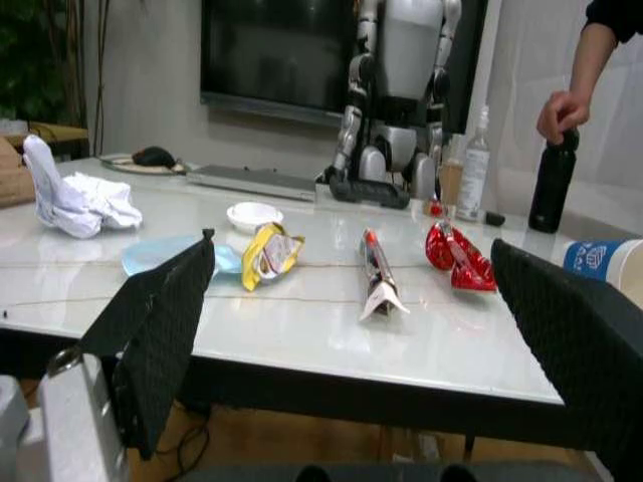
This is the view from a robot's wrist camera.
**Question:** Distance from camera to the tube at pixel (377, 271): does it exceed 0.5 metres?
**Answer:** No.

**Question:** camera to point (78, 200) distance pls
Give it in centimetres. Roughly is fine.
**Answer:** I'd estimate 44 centimetres.

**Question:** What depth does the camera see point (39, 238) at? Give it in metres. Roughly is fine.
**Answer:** 0.41 metres or so.

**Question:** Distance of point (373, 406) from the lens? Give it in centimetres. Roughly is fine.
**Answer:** Depth: 30 centimetres.

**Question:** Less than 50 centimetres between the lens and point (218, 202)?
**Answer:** No.

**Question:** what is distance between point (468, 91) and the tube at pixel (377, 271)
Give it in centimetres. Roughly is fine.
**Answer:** They're about 241 centimetres apart.

